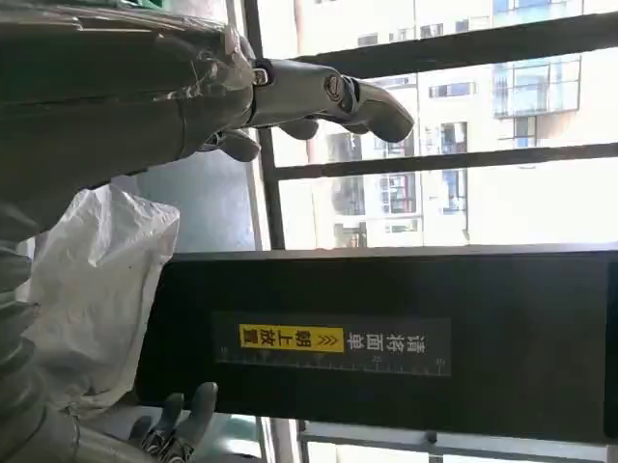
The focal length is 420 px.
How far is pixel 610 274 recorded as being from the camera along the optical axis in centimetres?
25.1

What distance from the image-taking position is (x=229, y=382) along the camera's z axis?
351 millimetres

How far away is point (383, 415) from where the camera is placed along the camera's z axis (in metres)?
0.306

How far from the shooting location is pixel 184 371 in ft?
1.202

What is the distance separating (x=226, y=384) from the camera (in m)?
0.352

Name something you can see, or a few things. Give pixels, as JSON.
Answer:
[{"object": "parcel", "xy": [101, 288]}]

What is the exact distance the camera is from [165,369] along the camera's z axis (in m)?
0.373

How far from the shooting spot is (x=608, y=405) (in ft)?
0.842

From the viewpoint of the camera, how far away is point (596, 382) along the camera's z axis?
25.8 centimetres

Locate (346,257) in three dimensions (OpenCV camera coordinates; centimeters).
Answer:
(2.8, 1.9, 30.9)
